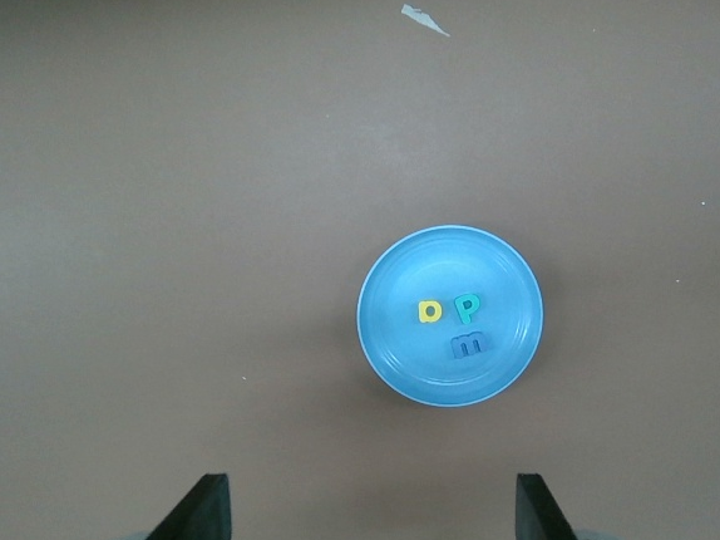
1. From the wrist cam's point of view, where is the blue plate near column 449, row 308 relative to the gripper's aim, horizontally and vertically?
Right: 0.058 m; up: 0.021 m
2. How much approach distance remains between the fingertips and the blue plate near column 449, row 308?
About 0.372 m
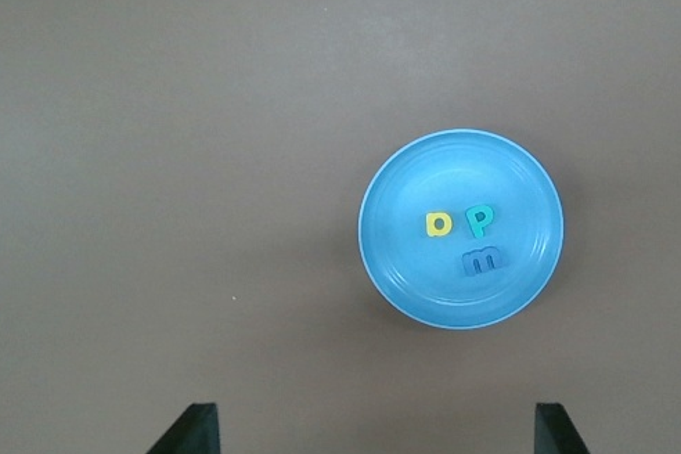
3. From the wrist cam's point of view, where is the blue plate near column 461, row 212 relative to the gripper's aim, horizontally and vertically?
Right: 0.058 m; up: 0.030 m
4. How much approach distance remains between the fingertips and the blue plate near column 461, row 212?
About 0.371 m
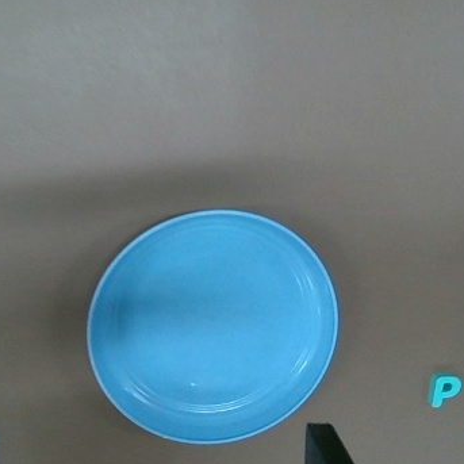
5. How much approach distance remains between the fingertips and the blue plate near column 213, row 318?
About 0.260 m
